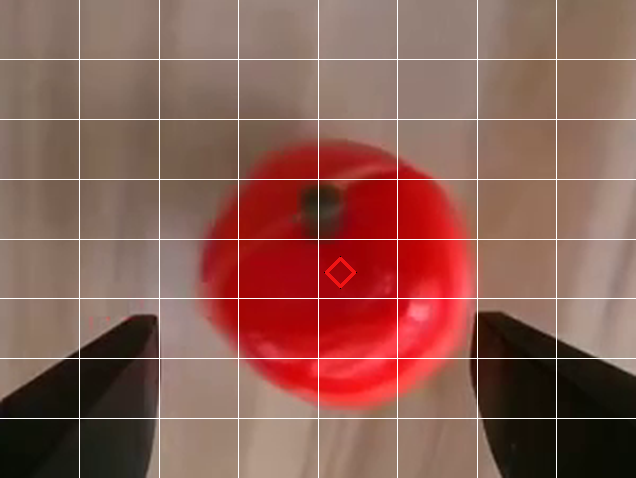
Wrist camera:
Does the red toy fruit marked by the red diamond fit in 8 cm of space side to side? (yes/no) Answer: Yes
